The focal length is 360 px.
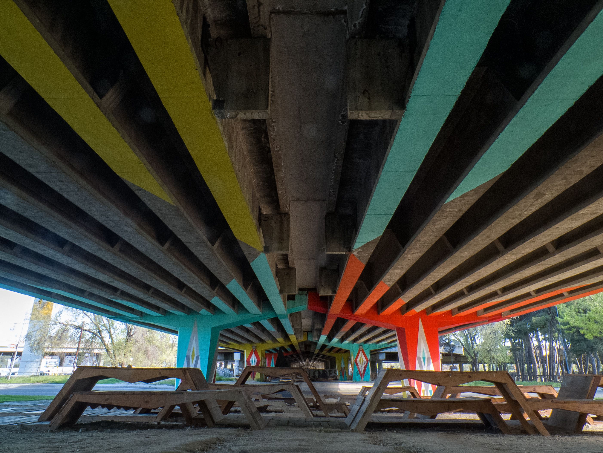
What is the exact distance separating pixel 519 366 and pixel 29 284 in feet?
207

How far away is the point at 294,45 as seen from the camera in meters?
4.35

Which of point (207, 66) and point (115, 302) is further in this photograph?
point (115, 302)

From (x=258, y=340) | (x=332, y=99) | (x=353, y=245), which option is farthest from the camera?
(x=258, y=340)

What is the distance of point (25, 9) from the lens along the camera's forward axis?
2.90 m

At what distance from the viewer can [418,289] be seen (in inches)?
543

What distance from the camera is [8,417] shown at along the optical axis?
827 centimetres

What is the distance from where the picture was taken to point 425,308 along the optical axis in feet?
64.2

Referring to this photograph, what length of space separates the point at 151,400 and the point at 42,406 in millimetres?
8137

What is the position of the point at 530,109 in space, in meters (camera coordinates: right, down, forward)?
(2.60, -1.33, 4.06)

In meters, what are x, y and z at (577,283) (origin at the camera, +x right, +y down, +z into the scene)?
(9.68, 2.01, 12.54)

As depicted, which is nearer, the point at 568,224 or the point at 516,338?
the point at 568,224

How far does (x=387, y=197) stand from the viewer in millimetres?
6367

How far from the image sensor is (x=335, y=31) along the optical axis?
419 centimetres

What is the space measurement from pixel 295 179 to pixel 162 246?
438 cm

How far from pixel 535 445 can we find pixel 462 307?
48.6ft

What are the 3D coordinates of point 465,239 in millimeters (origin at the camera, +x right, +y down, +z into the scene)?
(3872, 307, 8445)

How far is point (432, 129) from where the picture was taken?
175 inches

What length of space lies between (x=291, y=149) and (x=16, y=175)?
5.01 meters

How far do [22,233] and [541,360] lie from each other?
203 ft

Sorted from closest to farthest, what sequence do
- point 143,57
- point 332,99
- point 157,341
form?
point 143,57 < point 332,99 < point 157,341

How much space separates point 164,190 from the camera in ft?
20.2

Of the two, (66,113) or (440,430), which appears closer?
(66,113)
